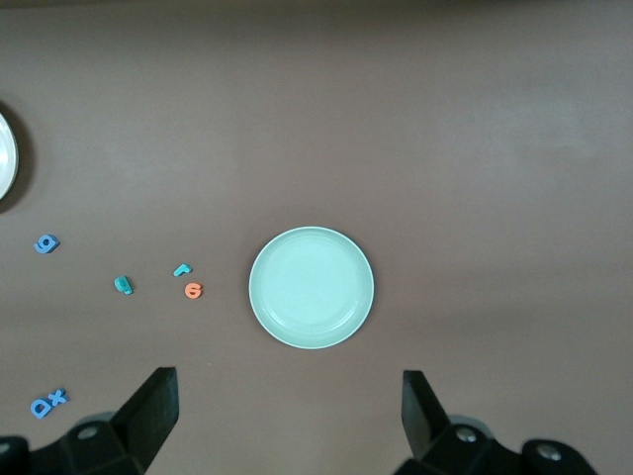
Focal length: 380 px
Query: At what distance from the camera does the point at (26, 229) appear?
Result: 24.5 inches.
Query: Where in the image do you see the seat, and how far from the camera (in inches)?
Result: I don't see any seat in this image.
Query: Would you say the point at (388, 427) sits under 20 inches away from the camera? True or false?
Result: False.
